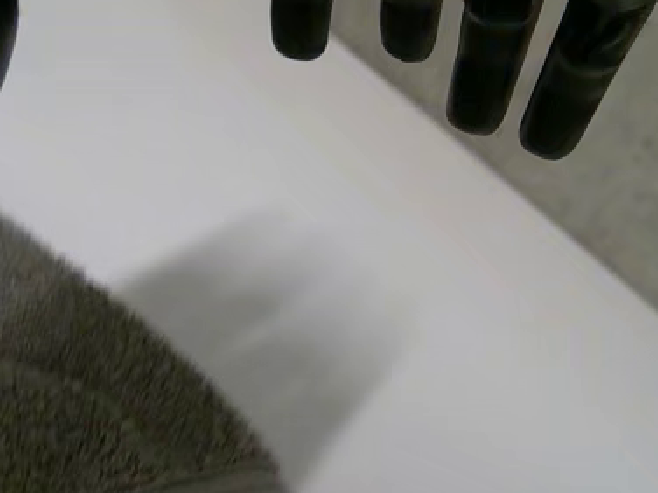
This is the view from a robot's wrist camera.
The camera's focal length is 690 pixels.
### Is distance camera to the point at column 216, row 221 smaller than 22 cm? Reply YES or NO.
NO

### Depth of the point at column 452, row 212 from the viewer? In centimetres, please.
Looks like 48.7 cm.

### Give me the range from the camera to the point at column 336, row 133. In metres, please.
I'd say 0.478 m.

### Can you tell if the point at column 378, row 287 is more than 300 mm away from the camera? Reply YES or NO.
YES

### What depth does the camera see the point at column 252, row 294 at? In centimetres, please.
Looks like 35.2 cm.

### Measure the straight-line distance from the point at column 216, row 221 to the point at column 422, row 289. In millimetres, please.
About 132 mm.

